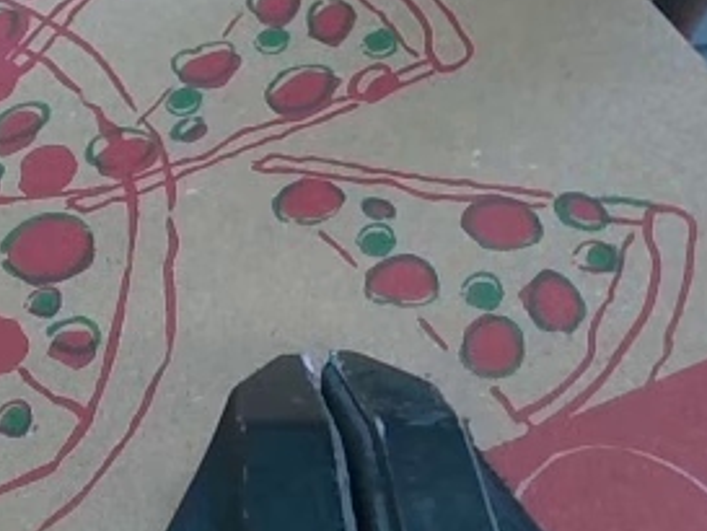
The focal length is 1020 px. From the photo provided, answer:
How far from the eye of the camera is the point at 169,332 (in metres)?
0.109

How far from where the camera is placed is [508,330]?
108 millimetres

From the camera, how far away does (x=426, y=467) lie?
7.1 centimetres

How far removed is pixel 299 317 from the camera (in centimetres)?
11.0

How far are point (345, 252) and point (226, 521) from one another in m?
0.050

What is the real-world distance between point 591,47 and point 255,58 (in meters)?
0.041

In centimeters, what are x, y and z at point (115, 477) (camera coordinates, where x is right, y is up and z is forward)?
(-2.4, -2.1, 10.0)

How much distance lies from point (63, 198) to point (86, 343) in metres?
0.021

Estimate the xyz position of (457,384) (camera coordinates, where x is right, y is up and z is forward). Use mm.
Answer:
(10, -12, 105)

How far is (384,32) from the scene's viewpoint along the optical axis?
0.433ft

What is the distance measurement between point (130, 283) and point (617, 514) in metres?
0.056

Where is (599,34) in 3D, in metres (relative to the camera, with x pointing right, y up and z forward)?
(0.030, 0.028, 0.130)

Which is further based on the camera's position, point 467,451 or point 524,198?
point 524,198

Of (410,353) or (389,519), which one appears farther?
(410,353)

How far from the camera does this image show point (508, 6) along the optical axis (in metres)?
0.133

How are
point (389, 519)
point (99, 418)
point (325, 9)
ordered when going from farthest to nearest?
point (325, 9)
point (99, 418)
point (389, 519)

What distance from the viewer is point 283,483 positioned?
0.229 feet

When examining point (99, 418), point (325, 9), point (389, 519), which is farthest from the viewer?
point (325, 9)

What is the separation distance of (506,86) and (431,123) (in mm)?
10

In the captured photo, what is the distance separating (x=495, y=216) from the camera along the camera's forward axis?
4.58 inches

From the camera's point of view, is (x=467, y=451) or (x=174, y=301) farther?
(x=174, y=301)

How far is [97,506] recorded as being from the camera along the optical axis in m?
0.098
